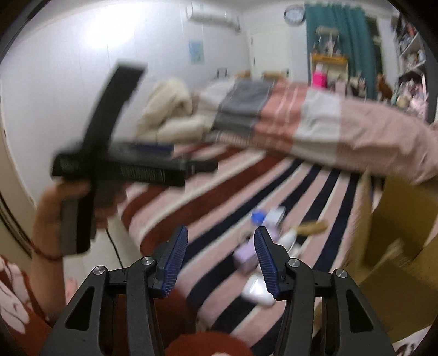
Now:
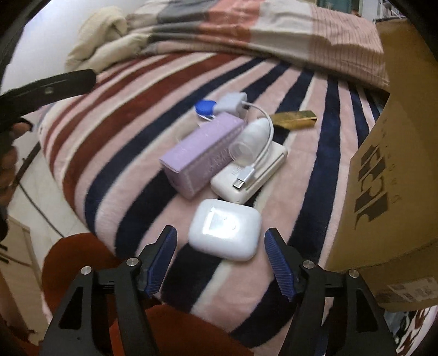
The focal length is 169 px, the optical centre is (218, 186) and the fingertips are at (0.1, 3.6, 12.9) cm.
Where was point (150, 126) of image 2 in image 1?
[219, 224]
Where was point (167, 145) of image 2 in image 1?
[233, 240]
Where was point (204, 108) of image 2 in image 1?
[258, 217]
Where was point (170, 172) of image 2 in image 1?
[237, 262]
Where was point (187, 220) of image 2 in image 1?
[242, 284]
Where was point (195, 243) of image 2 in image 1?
[244, 296]
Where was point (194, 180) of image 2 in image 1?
[250, 265]
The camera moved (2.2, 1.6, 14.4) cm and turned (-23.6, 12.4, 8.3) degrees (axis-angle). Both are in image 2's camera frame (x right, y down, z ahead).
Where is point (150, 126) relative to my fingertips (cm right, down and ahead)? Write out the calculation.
Match in image 1: (219, 224)
Lens distortion: too large to triangulate
Depth ~ 21.1 cm
Right of the camera ~ -9.5 cm
Down from the camera ~ -8.3 cm
From the fingertips = (right, down, depth) - fingertips = (-9.5, -8.3, 21.1) - (0.1, 3.6, 12.9) = (-9.6, -11.9, 8.2) cm
Is that point where the fingertips would close? no
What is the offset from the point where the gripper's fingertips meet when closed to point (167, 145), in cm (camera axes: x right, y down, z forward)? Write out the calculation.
Match in image 1: (233, 240)
Lens distortion: too large to triangulate
Depth ~ 19.1 cm
Right of the camera ~ -6.1 cm
Down from the camera ~ -4.9 cm
From the fingertips = (right, down, depth) - fingertips = (-6.1, -4.9, 19.1) - (0.1, 3.6, 12.9) = (-6.2, -8.5, 6.2) cm
Is that point where the fingertips would close? no
